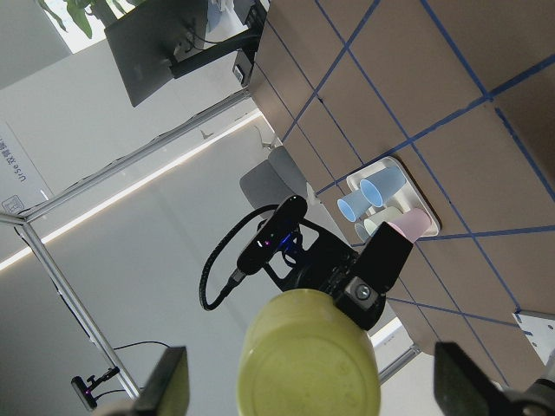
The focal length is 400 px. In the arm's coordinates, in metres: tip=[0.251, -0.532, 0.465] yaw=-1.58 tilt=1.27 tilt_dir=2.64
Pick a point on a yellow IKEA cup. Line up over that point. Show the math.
Yellow IKEA cup: pixel (307, 364)
Spot straight below the gripper: right of the image
Error right in the image: about 0.000 m
Error up in the image: about -0.078 m
Image right, in the arm's axes = (cos(yaw), sin(yaw)) = (cos(-1.58), sin(-1.58)) = (-0.009, -1.000)
Image up, in the arm's axes = (-sin(yaw), cos(yaw)) = (1.000, -0.009)
Move = error right * image right + error up * image up = 0.000 * (-0.009, -1.000) + (-0.078) * (1.000, -0.009) = (-0.078, 0.001) m
Goal = tip + move = (0.251, -0.532) + (-0.078, 0.001) = (0.173, -0.531) m
Distance to move = sqrt((-0.078)^2 + 0.001^2) = 0.078 m
Lined up to begin with (within 0.02 m)? 0.078 >= 0.02, so no
